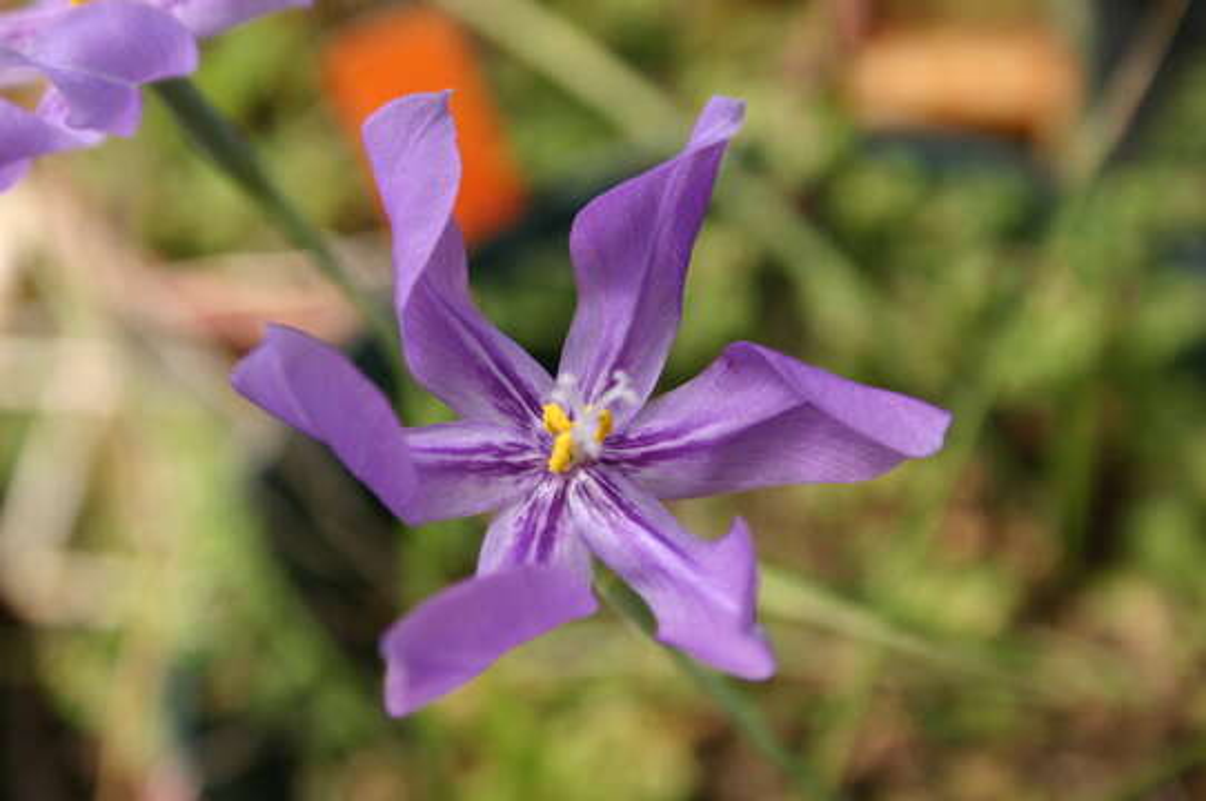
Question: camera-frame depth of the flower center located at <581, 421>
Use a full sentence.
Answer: The flower center located at <581, 421> has a depth from the camera of 135 mm.

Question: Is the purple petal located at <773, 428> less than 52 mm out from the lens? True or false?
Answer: false

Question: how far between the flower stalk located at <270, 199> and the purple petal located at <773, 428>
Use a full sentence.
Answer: The purple petal located at <773, 428> lies at a distance from the flower stalk located at <270, 199> of about 37 mm.

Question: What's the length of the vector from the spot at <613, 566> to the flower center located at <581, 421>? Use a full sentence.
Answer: The distance from the spot at <613, 566> to the flower center located at <581, 421> is 14 mm.

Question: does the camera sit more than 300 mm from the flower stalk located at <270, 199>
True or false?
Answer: false

